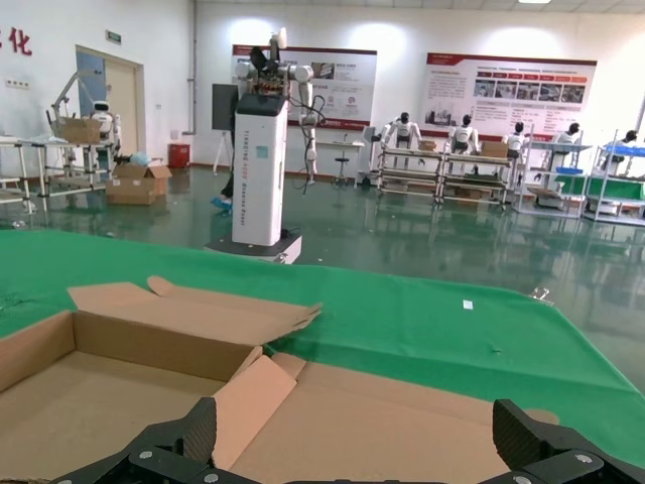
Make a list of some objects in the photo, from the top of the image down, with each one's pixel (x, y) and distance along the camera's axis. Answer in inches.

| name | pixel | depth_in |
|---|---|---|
| red and white poster | [345, 79] | 259.2 |
| white humanoid robot | [266, 86] | 99.7 |
| red and white poster | [498, 93] | 245.3 |
| white humanoid robot | [110, 127] | 197.5 |
| white humanoid robot | [406, 130] | 247.9 |
| white humanoid robot | [464, 139] | 236.3 |
| white humanoid robot | [516, 142] | 225.1 |
| red box | [178, 154] | 270.0 |
| black stool | [341, 179] | 266.2 |
| metal shelf cart | [405, 182] | 252.0 |
| metal shelf cart | [501, 183] | 228.2 |
| open brown cardboard box | [130, 184] | 192.1 |
| metal shelf cart | [609, 193] | 193.4 |
| metal shelf cart | [20, 194] | 174.4 |
| metal shelf cart | [549, 202] | 222.8 |
| open brown cardboard box | [79, 386] | 16.1 |

